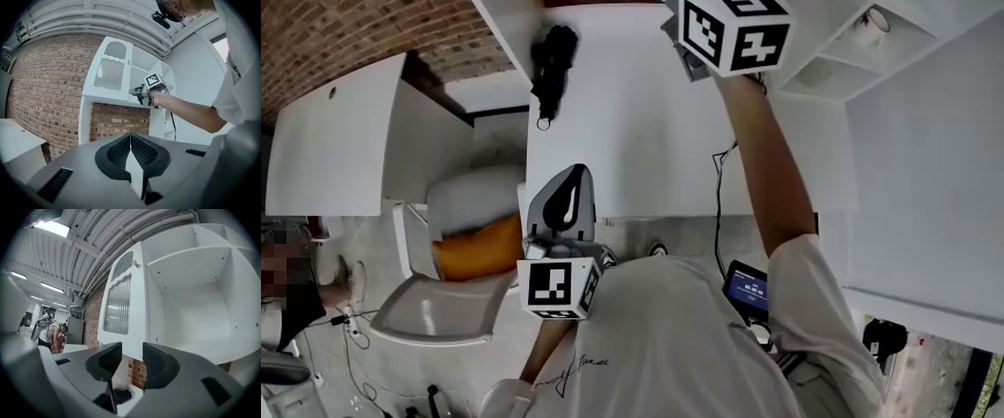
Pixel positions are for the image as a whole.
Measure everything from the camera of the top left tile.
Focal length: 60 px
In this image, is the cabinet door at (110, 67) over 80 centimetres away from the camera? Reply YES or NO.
NO
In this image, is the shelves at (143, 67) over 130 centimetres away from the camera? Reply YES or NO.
NO
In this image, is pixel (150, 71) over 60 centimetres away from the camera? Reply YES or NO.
YES
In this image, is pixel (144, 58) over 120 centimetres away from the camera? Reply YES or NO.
NO
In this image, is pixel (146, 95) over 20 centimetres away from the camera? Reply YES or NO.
YES
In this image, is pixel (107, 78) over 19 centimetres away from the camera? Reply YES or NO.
YES
